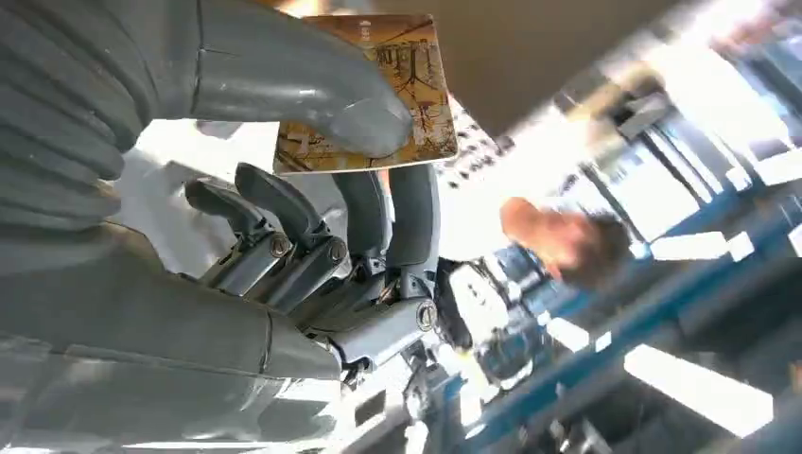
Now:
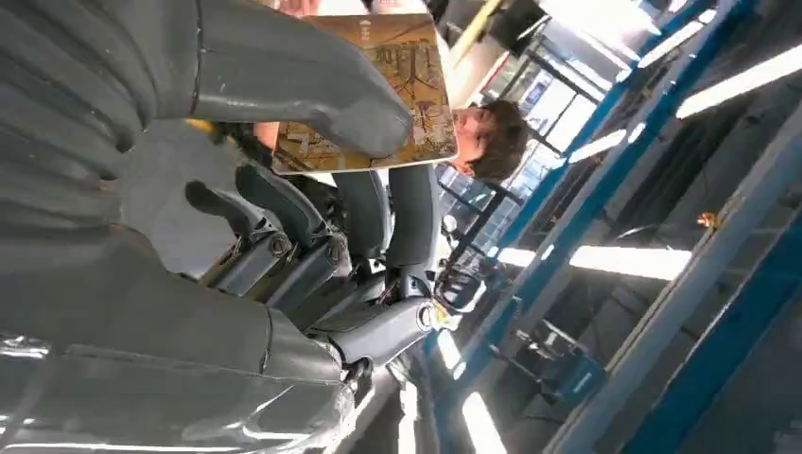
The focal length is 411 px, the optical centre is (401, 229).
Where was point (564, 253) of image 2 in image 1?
[621, 344]
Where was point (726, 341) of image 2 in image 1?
out of view
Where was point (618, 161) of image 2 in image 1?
[708, 271]
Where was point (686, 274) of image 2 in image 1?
[760, 428]
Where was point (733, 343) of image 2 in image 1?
out of view
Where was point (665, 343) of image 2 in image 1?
out of view
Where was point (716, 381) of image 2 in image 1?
out of view
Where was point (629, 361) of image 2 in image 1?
out of view
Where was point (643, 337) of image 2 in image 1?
out of view
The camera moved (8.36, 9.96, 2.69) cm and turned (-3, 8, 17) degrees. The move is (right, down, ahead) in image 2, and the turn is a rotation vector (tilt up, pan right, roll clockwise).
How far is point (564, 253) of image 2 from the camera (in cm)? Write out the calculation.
Same point in image 1: (621, 344)
Lens distortion: small
Without the rotation = (621, 344) rotated by (3, -8, -17) degrees = (570, 259)
Parallax in x = 570 - 564 = 6 px, too small to triangulate
Depth by eye ≈ 400.5 cm
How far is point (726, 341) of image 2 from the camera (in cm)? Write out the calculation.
Same point in image 1: out of view, so can't triangulate
Depth by eye ≈ 185.1 cm
